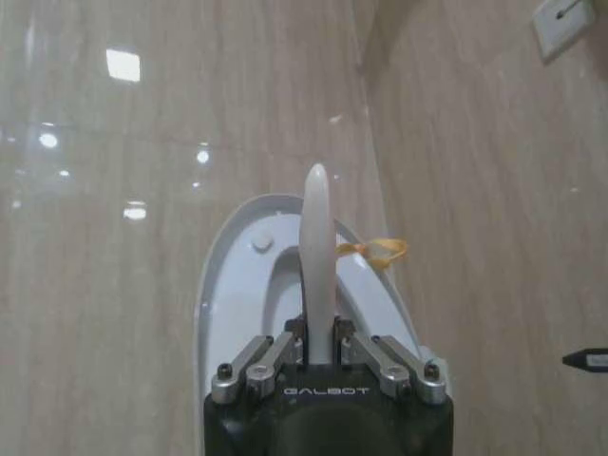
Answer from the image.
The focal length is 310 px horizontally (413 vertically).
estimated 3D distance, the spot at (543,334) to the spot at (441,52):
0.609 m
the spot at (23,100) range from camera:
0.728 m
measured distance the spot at (420,100) to the spot at (17,341):
1.081 m
the spot at (370,235) depth (from camera):
1.020 m
farther target (the spot at (543,334), the spot at (441,52)):
the spot at (441,52)
range to the spot at (420,100):
0.944 m
camera range to the spot at (17,341):
0.605 m
